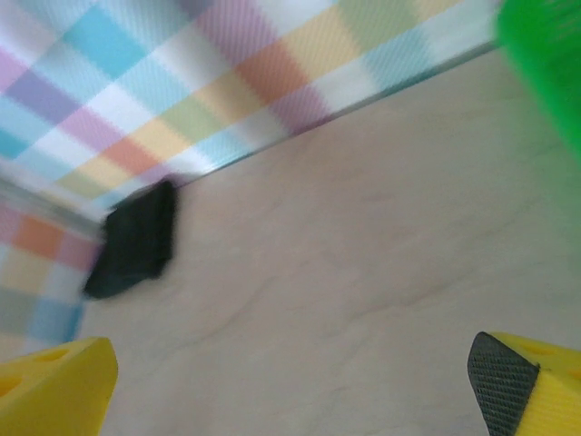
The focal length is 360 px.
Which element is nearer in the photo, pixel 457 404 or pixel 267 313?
pixel 457 404

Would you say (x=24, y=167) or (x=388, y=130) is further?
(x=24, y=167)

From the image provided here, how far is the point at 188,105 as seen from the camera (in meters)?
0.611

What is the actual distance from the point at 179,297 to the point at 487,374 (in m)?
0.605

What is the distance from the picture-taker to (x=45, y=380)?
6.8cm

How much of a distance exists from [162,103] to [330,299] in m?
0.430

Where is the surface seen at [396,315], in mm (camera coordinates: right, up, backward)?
(126, -110, -407)

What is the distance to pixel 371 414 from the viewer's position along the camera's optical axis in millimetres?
374

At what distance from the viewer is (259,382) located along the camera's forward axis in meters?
0.465

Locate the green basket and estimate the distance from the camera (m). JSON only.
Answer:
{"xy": [545, 63], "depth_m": 0.387}

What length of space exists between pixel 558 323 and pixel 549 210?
0.385 ft

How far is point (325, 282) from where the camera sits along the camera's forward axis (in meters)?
0.479

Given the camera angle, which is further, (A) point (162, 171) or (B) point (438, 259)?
(A) point (162, 171)

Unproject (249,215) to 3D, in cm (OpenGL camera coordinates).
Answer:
(-6.5, 0.6, -62.5)

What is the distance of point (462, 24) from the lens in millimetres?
489

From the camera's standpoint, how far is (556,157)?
1.273 ft

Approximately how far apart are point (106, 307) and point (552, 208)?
78.4cm

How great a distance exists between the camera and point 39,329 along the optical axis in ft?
2.526
